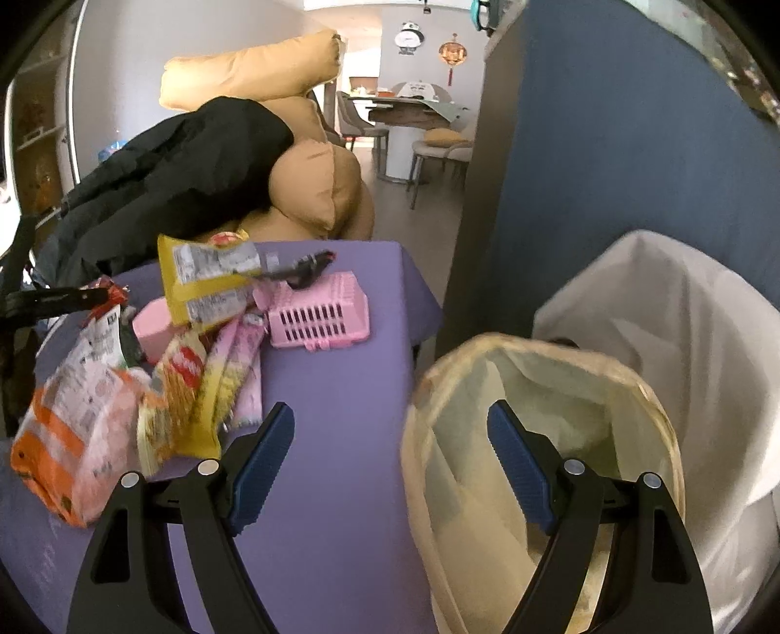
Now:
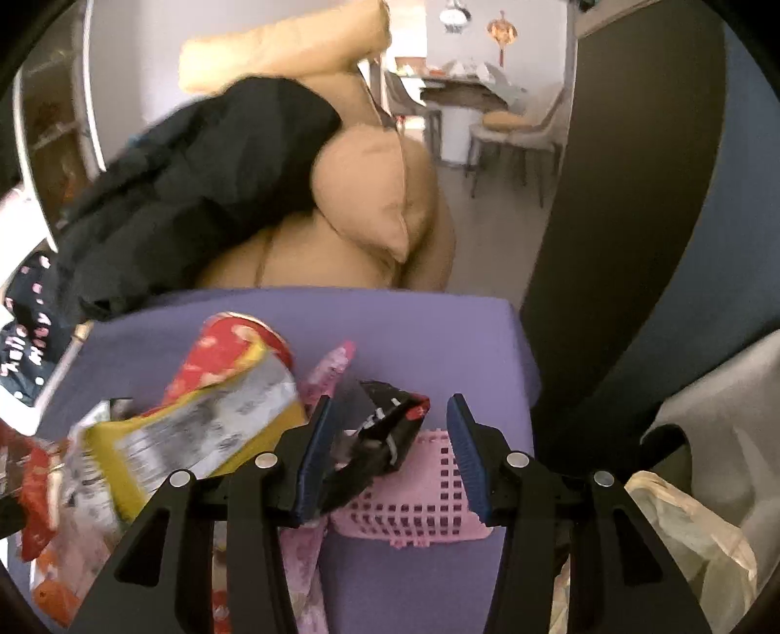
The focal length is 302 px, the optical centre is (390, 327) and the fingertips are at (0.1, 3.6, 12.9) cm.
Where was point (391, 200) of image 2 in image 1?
[324, 188]
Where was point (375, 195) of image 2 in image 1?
[313, 186]
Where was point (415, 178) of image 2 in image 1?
[342, 172]
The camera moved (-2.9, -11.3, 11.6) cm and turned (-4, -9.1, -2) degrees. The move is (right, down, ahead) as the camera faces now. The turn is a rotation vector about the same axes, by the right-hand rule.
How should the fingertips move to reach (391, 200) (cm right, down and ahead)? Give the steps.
Match in image 1: (324, 188)
Lens distortion: too large to triangulate
Estimated depth ≈ 30.1 cm
Right of the camera ≈ 0.1 cm
Down from the camera ≈ -13.5 cm
From the fingertips = (right, down, depth) - fingertips = (0.1, -13.5, 30.1) - (0.1, 3.6, 12.9) = (0.0, -17.1, 17.2) cm
Between the fingers? no
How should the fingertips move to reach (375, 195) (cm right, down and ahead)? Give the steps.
Match in image 1: (313, 186)
Lens distortion: too large to triangulate
Estimated depth ≈ 30.8 cm
Right of the camera ≈ -1.7 cm
Down from the camera ≈ -14.5 cm
From the fingertips = (right, down, depth) - fingertips = (-1.7, -14.5, 30.8) - (0.1, 3.6, 12.9) = (-1.8, -18.1, 17.9) cm
Between the fingers? no
